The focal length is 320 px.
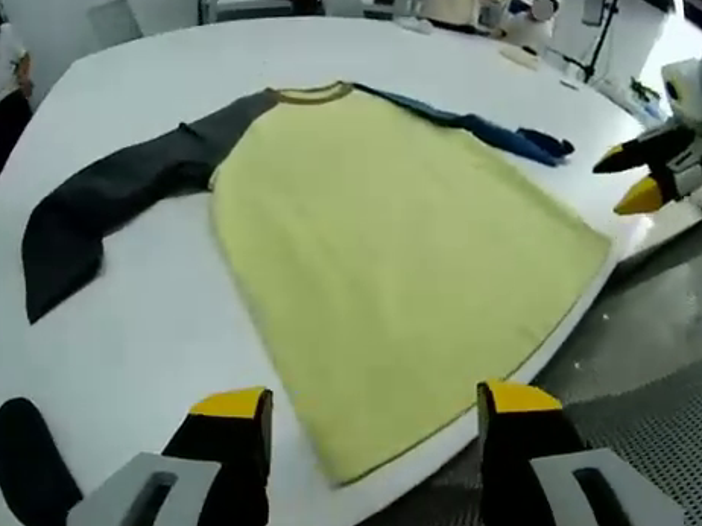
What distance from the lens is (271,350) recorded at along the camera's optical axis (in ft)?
0.608

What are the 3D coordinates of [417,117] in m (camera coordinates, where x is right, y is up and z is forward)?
(0.089, 0.200, 0.407)

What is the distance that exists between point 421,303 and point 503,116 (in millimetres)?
461

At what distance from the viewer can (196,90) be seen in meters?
0.400

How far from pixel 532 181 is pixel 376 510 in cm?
38.2

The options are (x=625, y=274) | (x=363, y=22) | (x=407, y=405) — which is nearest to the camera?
(x=407, y=405)

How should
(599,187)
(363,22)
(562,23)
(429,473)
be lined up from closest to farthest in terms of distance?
(429,473), (599,187), (363,22), (562,23)

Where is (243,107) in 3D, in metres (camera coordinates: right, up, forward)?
(-0.141, 0.197, 0.365)

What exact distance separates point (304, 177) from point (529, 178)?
27.5 centimetres

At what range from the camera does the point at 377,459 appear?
0.151 m

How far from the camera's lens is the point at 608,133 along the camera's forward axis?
65.8 cm

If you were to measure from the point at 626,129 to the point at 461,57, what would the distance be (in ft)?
2.369

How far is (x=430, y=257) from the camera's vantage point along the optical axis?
24.7 centimetres

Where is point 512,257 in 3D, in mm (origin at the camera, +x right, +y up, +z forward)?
(143, 3, 261)

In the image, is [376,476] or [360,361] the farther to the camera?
[360,361]

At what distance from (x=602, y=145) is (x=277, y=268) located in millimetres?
776

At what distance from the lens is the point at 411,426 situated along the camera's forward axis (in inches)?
6.51

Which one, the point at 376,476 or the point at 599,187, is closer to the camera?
the point at 376,476

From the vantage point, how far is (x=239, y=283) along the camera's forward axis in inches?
8.32

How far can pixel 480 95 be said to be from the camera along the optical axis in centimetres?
55.5

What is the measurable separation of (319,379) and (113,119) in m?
0.446

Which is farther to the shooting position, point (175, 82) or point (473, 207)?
point (175, 82)

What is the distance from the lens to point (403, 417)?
168 mm
